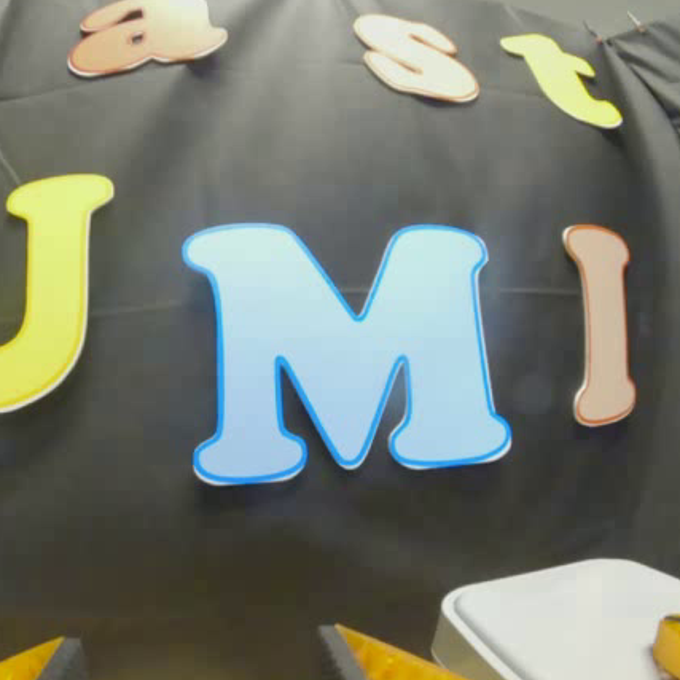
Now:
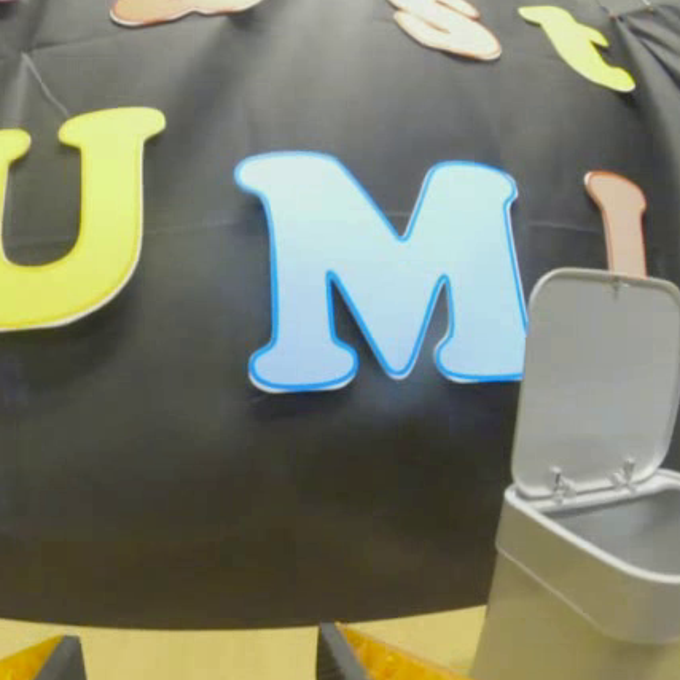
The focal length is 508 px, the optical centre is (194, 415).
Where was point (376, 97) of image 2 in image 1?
[341, 151]
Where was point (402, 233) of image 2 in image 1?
[358, 311]
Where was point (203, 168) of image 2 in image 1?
[155, 239]
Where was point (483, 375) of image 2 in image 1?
[441, 461]
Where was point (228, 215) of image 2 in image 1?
[178, 294]
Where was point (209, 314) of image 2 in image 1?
[158, 400]
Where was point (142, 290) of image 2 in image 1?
[89, 375]
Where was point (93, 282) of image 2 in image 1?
[37, 369]
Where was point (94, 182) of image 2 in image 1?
[40, 259]
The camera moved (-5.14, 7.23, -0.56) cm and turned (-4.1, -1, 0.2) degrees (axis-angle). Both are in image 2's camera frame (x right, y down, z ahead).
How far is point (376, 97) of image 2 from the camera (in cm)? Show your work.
In image 1: (341, 151)
Lens distortion: too large to triangulate
Depth by eye ≈ 53.5 cm
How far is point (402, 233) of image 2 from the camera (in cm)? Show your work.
In image 1: (358, 311)
Lens distortion: too large to triangulate
Depth by eye ≈ 55.4 cm
